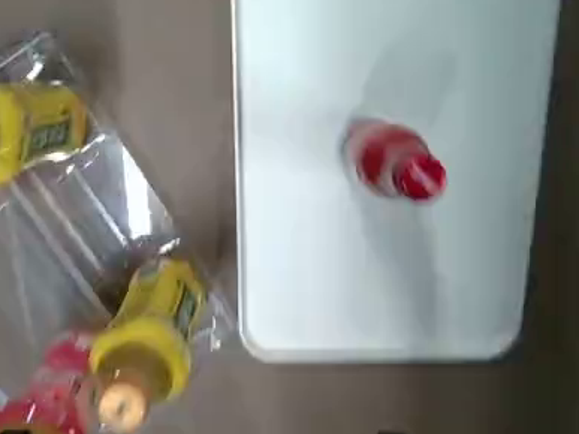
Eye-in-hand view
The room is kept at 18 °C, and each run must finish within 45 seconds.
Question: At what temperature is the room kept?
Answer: The room is kept at 18 °C.

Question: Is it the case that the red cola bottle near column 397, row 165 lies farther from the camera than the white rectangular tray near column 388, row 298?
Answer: no

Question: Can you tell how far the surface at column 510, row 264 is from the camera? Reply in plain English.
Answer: Measured from the camera, the surface at column 510, row 264 is 566 millimetres away.

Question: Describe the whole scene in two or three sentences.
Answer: A white rectangular tray with rounded corners lies on a brownish surface, with a small red-capped bottle on it. To the left is a clear plastic holder with yellow bottle-like items, and a reddish item is partly visible in the lower left corner.

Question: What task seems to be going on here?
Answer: Moving bottles between a clear holder and a white tray

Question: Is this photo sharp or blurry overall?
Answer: Blurry

